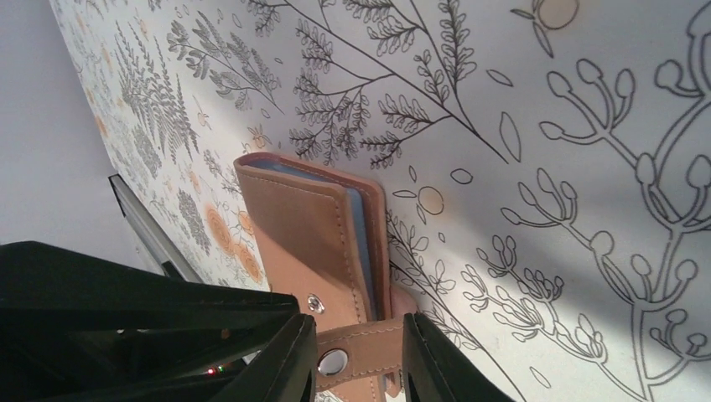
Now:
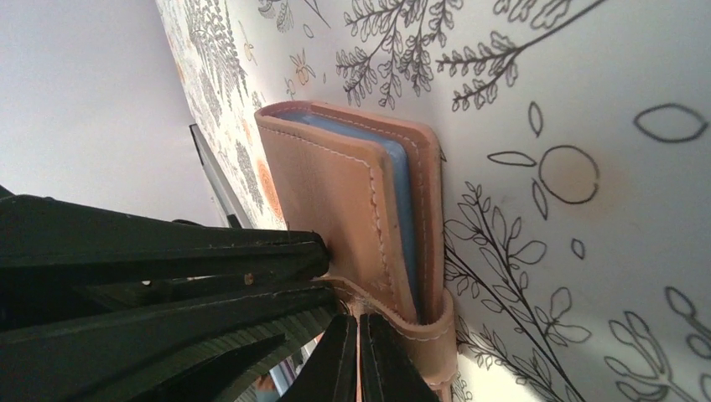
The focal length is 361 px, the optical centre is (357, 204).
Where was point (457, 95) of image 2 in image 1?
[372, 160]
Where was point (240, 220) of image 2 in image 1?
[177, 266]
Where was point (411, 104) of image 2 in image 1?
[345, 164]
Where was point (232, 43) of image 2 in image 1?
[183, 110]
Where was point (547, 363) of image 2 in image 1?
[440, 308]
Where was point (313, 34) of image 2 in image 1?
[270, 116]
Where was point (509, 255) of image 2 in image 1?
[411, 248]
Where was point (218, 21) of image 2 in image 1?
[166, 91]
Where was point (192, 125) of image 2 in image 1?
[112, 176]
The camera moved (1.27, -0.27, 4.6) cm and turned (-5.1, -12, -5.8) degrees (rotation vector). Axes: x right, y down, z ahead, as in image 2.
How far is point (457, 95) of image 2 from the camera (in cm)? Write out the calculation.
Same point in image 1: (372, 160)
Lens distortion: small
Without the rotation = (372, 160) rotated by (5.1, 12, 5.8) degrees = (457, 131)
Disparity in y = 131 − 95 = 36 px
Pixels from centre = 131 − 204 = -73 px
Depth = (focal length × move down − pixels from centre × move ahead) / disparity = (361 × (-0.27) − (-73) × 4.6) / 36 = (-97.47 − (-335.8)) / 36 = 238.33 / 36 = 6.6 cm
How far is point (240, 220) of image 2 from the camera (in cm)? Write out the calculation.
Same point in image 1: (177, 266)
Lens distortion: small
Without the rotation = (177, 266) rotated by (5.1, 12, 5.8) degrees = (261, 217)
Disparity in x = 261 − 240 = 21 px
Pixels from centre = 261 − 357 = -96 px
Depth = (focal length × move right − pixels from centre × move ahead) / disparity = (361 × 1.27 − (-96) × 4.6) / 21 = (458.47 − (-441.6)) / 21 = 900.07 / 21 = 42.9 cm
